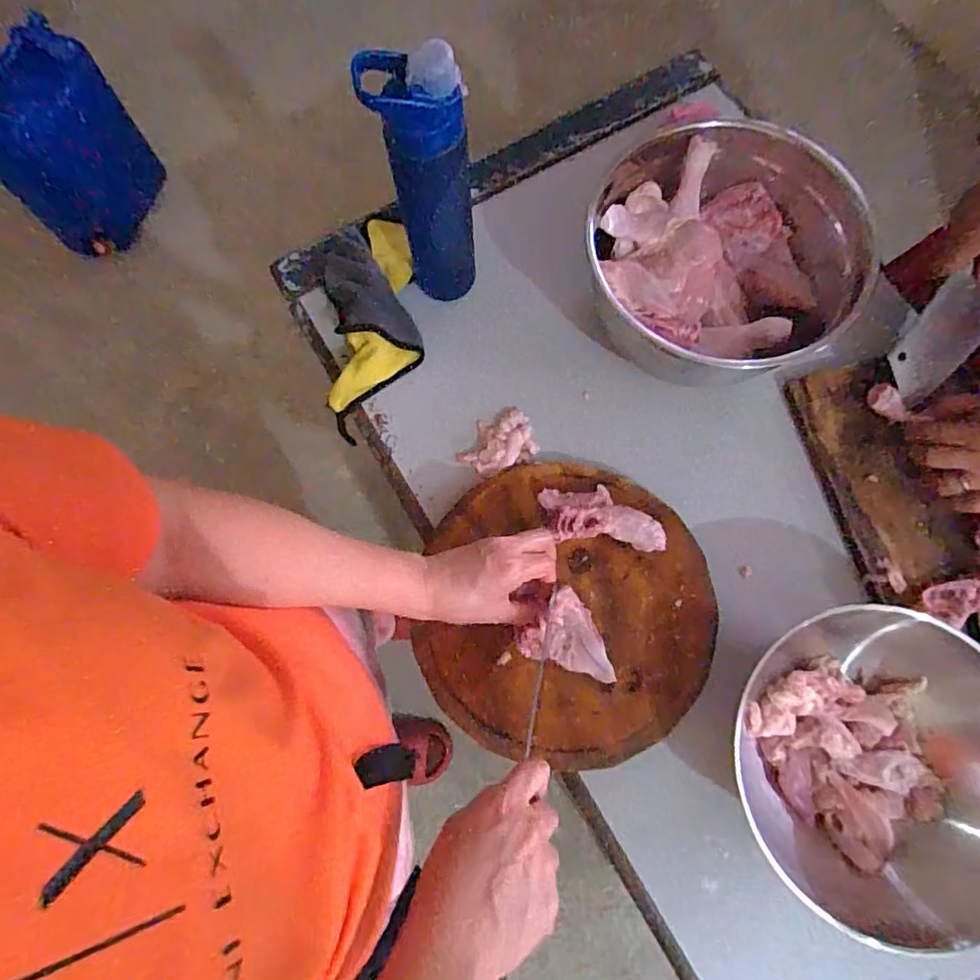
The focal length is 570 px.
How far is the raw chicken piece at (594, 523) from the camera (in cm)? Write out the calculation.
Edge pixels: (543, 509), (659, 523)
Real span ≈ 11.6 cm
Apparent span = sqrt((659 - 543)^2 + (523 - 509)^2) = 117 px
Distance = focal length * real span / apparent span = 570 * 11.6 / 117 = 56.5 cm
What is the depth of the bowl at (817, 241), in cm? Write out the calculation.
Edge pixels: (585, 250), (876, 250)
Real span ≈ 29.6 cm
Apparent span = 876 - 585 = 291 px
Distance = focal length * real span / apparent span = 570 * 29.6 / 291 = 58.0 cm
